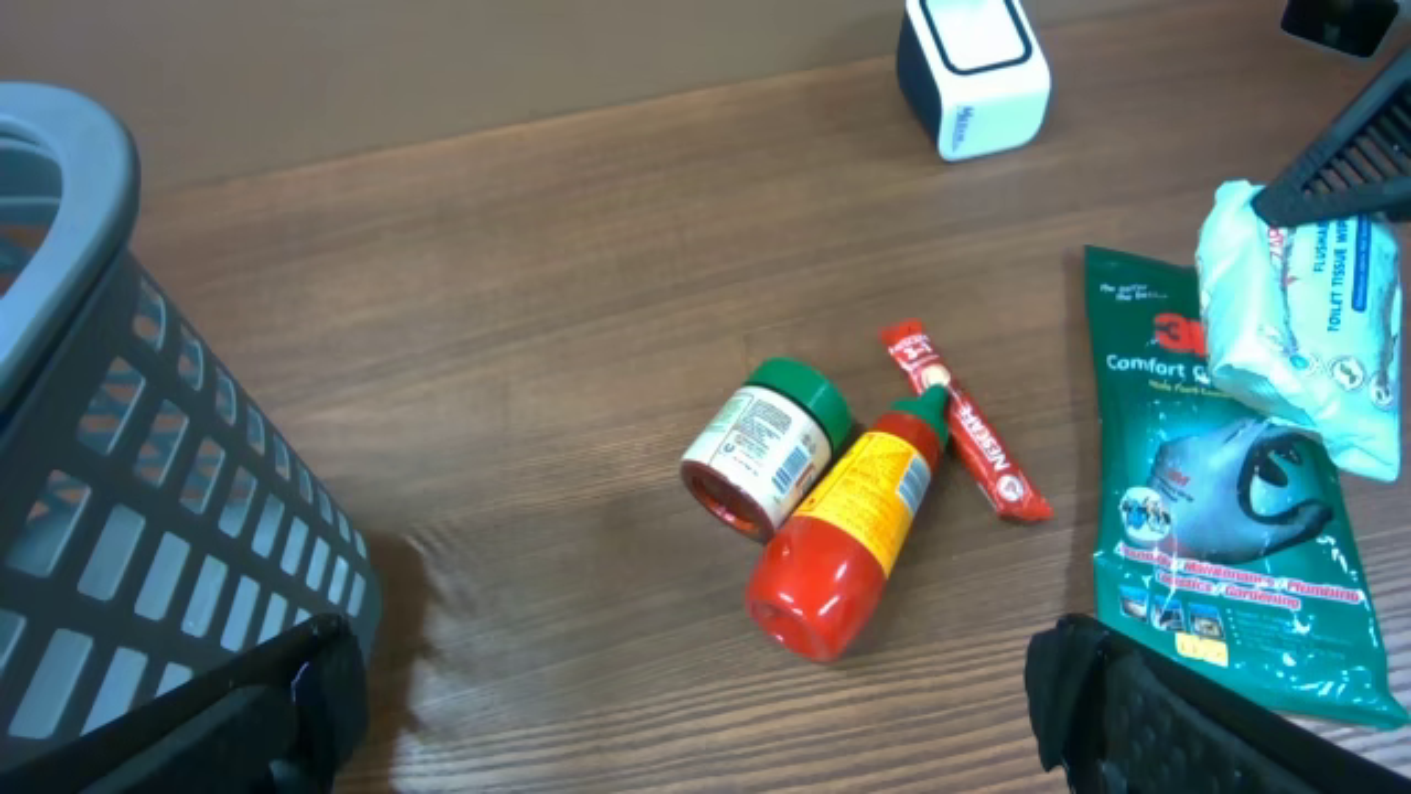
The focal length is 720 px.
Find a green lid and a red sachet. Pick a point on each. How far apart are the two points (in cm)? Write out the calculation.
Green lid: pixel (785, 376), depth ≈ 39.4 cm
Red sachet: pixel (1010, 495), depth ≈ 40.5 cm
Offset across the image ≈ 14.6 cm
Depth offset = 40.5 - 39.4 = 1.1 cm
Total distance = sqrt(offset across the image^2 + depth offset^2) = sqrt(14.6^2 + 1.1^2) = 14.6 cm
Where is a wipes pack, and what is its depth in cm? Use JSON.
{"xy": [1301, 285], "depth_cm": 28.8}
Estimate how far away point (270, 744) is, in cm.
7.7
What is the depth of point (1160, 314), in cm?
46.4
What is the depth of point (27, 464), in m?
0.171
